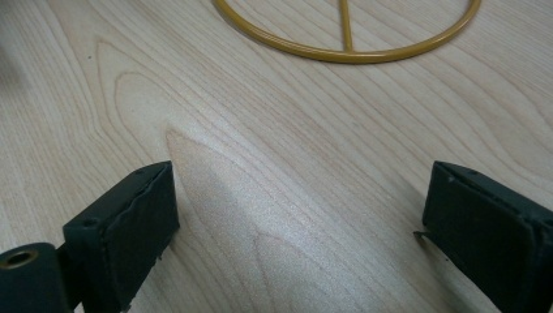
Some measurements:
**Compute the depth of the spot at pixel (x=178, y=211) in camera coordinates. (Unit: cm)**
10.1

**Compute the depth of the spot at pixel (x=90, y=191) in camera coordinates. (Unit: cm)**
10.7

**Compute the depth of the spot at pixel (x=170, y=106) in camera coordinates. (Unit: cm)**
12.4

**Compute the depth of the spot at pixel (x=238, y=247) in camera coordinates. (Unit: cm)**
9.6

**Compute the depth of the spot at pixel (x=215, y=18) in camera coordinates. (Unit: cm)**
15.0

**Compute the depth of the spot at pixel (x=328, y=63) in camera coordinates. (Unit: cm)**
13.4

